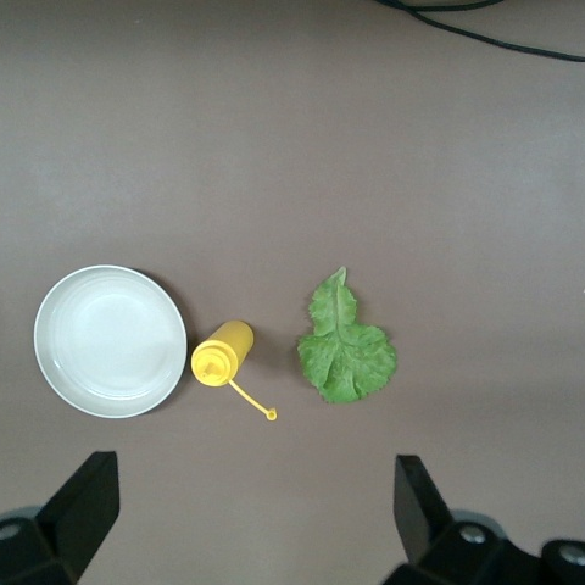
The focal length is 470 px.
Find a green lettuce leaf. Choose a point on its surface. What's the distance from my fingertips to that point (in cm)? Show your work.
Where the fingertips would meet: at (260, 466), depth ≈ 16.4 cm
Green lettuce leaf: at (350, 358), depth ≈ 59.0 cm
Ahead = object depth − fingertip depth = 59.0 − 16.4 = 42.6 cm
Right of the fingertips ≈ 8.4 cm
Down from the fingertips ≈ 2.1 cm
Straight-line distance = √(ahead² + right² + down²) = √(42.6² + 8.4² + 2.1²) = 43.5 cm
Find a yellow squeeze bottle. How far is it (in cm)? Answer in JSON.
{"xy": [217, 358], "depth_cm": 46.0}
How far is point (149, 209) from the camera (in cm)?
60.0
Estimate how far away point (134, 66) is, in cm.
58.0
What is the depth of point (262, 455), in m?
0.63
